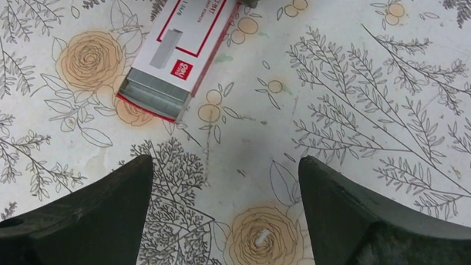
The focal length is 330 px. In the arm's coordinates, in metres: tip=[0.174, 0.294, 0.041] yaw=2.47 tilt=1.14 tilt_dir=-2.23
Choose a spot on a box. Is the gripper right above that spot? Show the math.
Box: pixel (178, 50)
Where the gripper would land: (227, 174)
Error right in the picture ≈ -0.028 m
Error up in the picture ≈ 0.069 m
Picture right, in the arm's axes = (cos(yaw), sin(yaw)) = (cos(2.47), sin(2.47)) = (-0.783, 0.622)
Picture up, in the arm's axes = (-sin(yaw), cos(yaw)) = (-0.622, -0.783)
Move = error right × picture right + error up × picture up = -0.028 × (-0.783, 0.622) + 0.069 × (-0.622, -0.783) = (-0.021, -0.071) m
Goal = tip + move = (0.174, 0.294) + (-0.021, -0.071) = (0.153, 0.223) m
Length of the move = √((-0.021)² + (-0.071)²) = 0.074 m
Lined up (within 0.02 m)? 0.074 ≥ 0.02, so no
